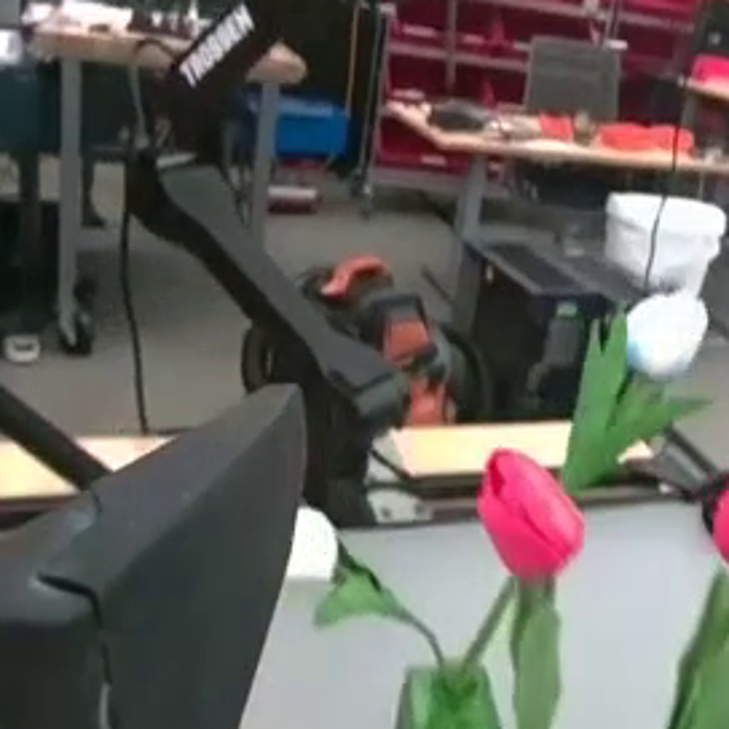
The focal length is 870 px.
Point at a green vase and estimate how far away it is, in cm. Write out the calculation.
Pixel: (446, 711)
Edges: (398, 707), (494, 707)
Size in the image = 494 − 398 = 96 px
Real size ≈ 5.8 cm
Depth = focal length × real size ÷ size in the image = 870 × 5.8 ÷ 96 = 52.6 cm
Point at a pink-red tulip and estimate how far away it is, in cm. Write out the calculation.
Pixel: (529, 515)
Edges: (493, 457), (560, 569)
Size in the image = √((560 − 493)² + (569 − 457)²) = 131 px
Real size ≈ 4.5 cm
Depth = focal length × real size ÷ size in the image = 870 × 4.5 ÷ 131 = 29.9 cm
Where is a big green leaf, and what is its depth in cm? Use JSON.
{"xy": [537, 631], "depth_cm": 30.5}
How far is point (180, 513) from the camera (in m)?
0.070
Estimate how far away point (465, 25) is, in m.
4.206
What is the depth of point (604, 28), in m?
4.360
